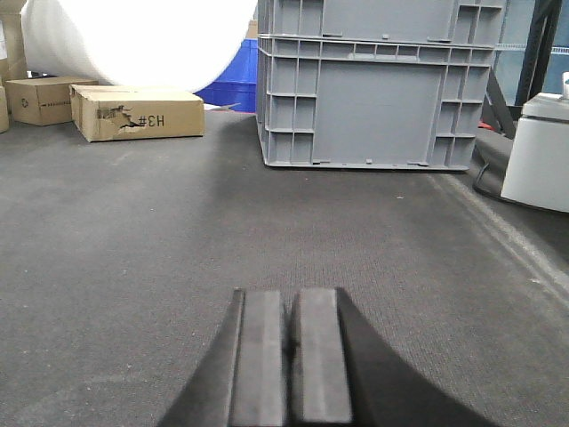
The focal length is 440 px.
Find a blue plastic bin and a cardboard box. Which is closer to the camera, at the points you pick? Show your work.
Blue plastic bin: pixel (234, 86), depth ≈ 154.7 cm
Cardboard box: pixel (109, 113), depth ≈ 91.3 cm
Comparison: 91.3 < 154.7
Closer to the camera: cardboard box
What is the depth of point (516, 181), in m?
0.675
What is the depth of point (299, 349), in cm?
9.3
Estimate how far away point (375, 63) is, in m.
0.756
